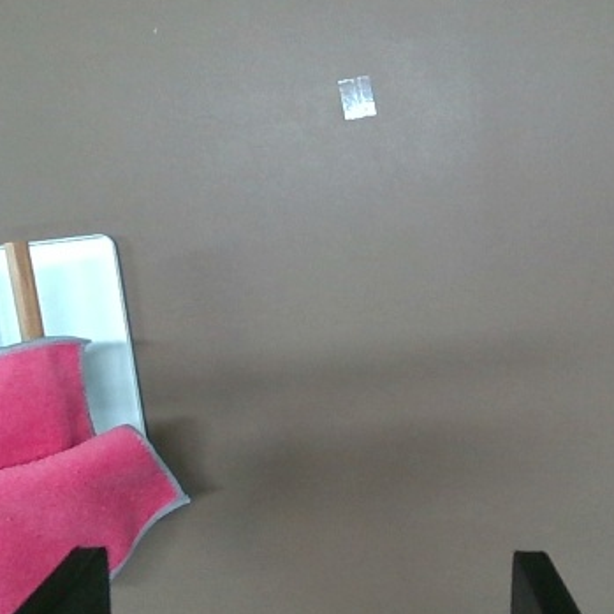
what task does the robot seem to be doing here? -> It looks like it's handling or placing a towel at a white tray, maybe for wiping or tidying up.
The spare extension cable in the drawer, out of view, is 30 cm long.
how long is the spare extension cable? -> 30 cm
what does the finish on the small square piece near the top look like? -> It's shiny and silvery, with a slightly crinkled, foil-like look.
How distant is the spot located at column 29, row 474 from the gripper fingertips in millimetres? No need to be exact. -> 330mm
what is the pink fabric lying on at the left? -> partly on the white tray-like item
